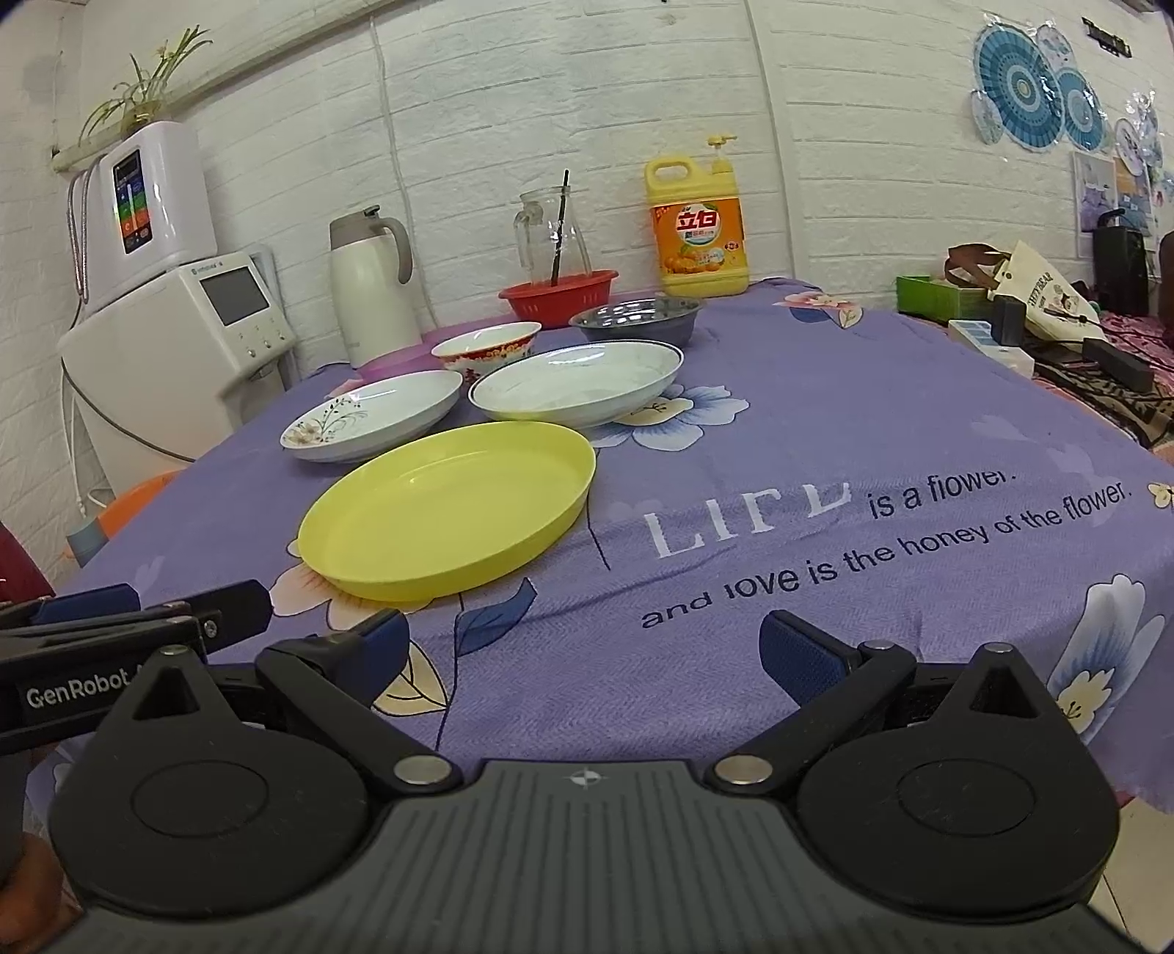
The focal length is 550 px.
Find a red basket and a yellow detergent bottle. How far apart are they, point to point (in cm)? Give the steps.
Red basket: at (552, 306), depth ≈ 75.1 cm
Yellow detergent bottle: at (698, 233), depth ≈ 77.1 cm
Difference across the image ≈ 25.7 cm
Depth difference = 77.1 - 75.1 = 2.0 cm
Distance = √(difference across the image² + depth difference²) = √(25.7² + 2.0²) = 25.8 cm
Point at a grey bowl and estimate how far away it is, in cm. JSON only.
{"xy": [662, 323], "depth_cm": 49.8}
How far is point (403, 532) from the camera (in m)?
0.304
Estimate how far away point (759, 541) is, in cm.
23.6
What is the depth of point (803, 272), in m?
0.902
